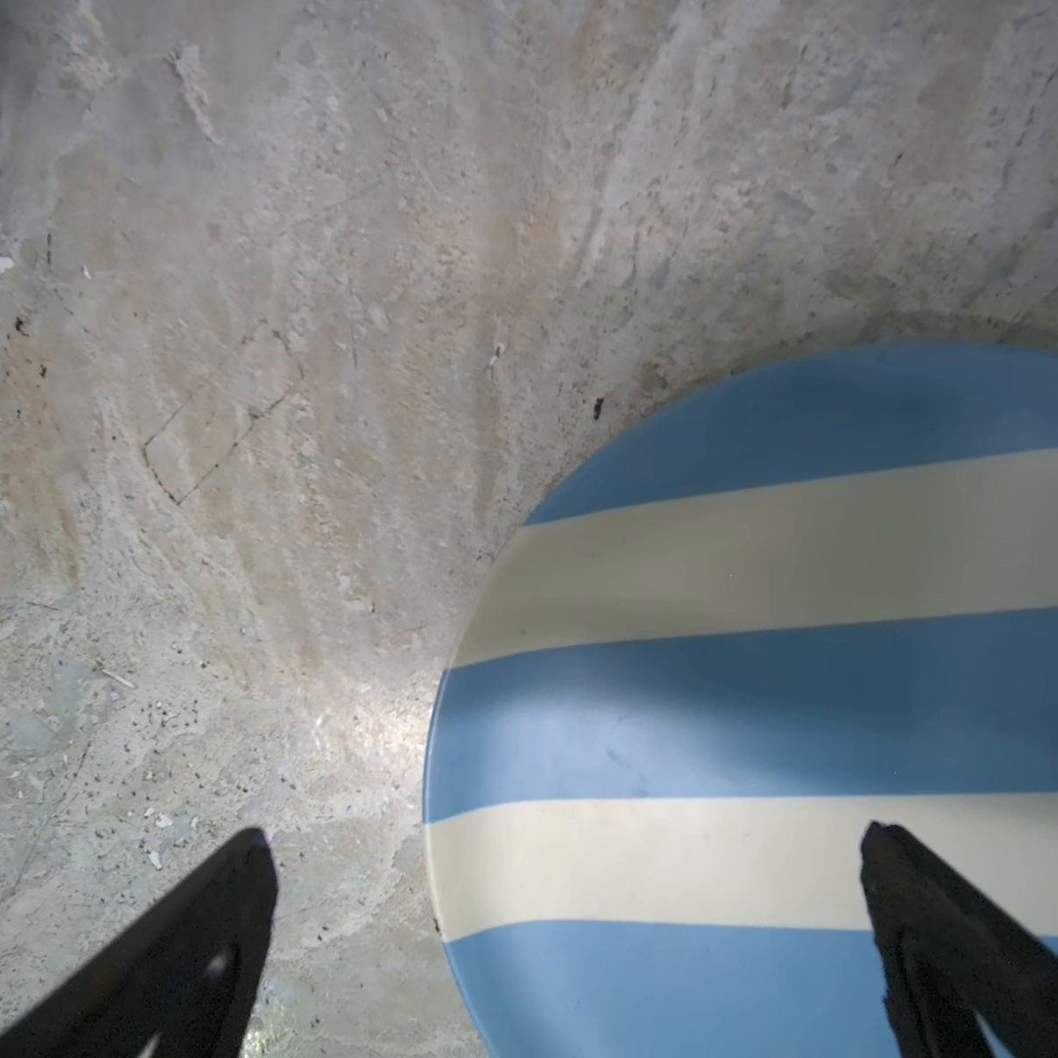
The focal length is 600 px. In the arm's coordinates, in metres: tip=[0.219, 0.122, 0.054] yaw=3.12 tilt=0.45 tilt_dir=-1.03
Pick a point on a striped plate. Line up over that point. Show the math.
Striped plate: pixel (886, 697)
Where the gripper would land: (605, 735)
Gap right in the image ~ 0.059 m
Gap up in the image ~ 0.014 m
Image right, in the arm's axes = (cos(yaw), sin(yaw)) = (cos(3.12), sin(3.12)) = (-1.000, 0.022)
Image up, in the arm's axes = (-sin(yaw), cos(yaw)) = (-0.022, -1.000)
Move = gap right * image right + gap up * image up = 0.059 * (-1.000, 0.022) + 0.014 * (-0.022, -1.000) = (-0.059, -0.013) m
Target = tip + move = (0.219, 0.122) + (-0.059, -0.013) = (0.160, 0.109) m
Length of the move = sqrt((-0.059)**2 + (-0.013)**2) = 0.060 m
Already lined up (within 0.02 m)? 0.060 >= 0.02, so no
